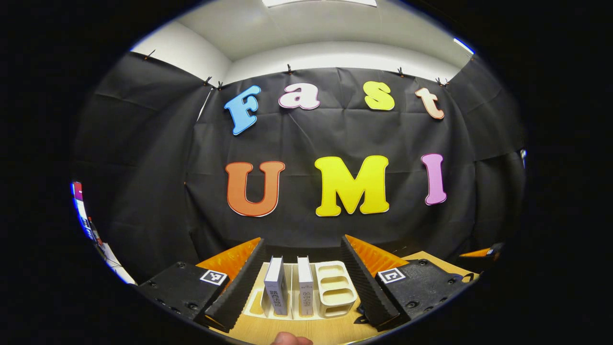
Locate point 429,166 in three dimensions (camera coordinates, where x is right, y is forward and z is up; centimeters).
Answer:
(60.2, 56.1, 4.6)

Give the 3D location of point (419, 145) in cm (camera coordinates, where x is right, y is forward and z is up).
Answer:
(56.7, 59.0, 16.4)

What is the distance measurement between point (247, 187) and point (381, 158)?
61.8 cm

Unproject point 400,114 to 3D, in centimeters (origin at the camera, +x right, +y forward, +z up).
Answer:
(48.4, 61.1, 34.9)

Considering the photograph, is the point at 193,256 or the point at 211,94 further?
the point at 211,94

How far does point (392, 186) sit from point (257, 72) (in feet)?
3.768

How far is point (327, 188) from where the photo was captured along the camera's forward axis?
612 millimetres

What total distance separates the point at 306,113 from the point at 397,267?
2.424ft

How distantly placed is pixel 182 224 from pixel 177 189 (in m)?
0.216

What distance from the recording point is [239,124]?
0.726m

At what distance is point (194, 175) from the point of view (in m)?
0.659

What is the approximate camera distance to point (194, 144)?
67.7 cm

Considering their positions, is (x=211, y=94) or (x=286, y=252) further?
(x=211, y=94)

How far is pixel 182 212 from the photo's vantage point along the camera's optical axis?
58.9cm

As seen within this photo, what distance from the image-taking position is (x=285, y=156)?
2.203 ft

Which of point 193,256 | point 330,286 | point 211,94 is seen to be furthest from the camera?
point 211,94

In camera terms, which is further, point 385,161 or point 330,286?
point 385,161

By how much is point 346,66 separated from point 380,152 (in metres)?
0.690

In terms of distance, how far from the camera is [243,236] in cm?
62.3

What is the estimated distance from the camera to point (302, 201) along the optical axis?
0.622m

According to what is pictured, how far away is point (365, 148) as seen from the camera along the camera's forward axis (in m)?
0.620

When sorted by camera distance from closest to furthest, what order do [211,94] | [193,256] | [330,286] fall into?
1. [330,286]
2. [193,256]
3. [211,94]

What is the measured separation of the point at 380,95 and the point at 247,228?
101.1cm
